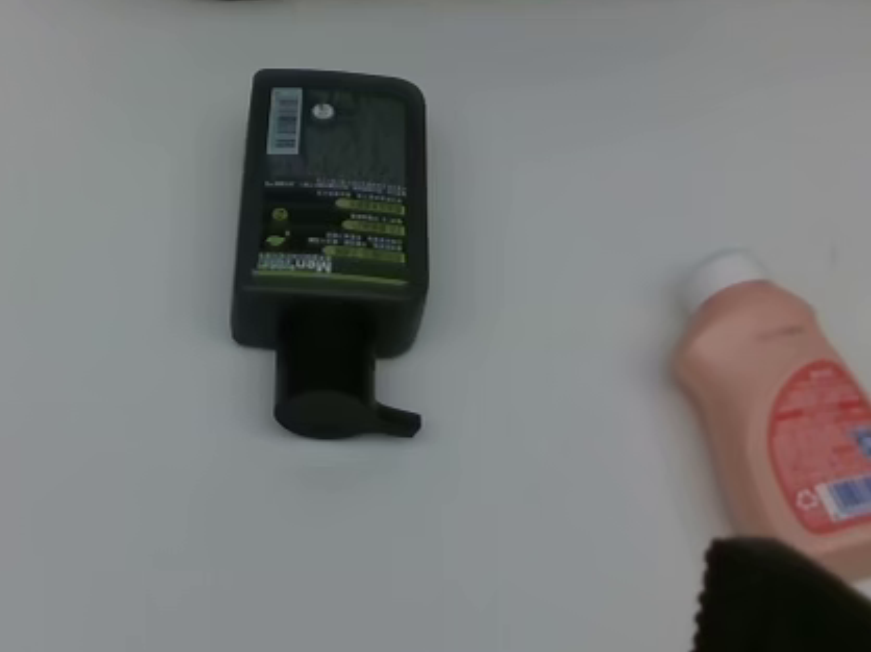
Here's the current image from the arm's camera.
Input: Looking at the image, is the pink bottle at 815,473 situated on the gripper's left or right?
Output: right
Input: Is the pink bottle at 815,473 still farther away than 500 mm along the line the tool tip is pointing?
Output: no
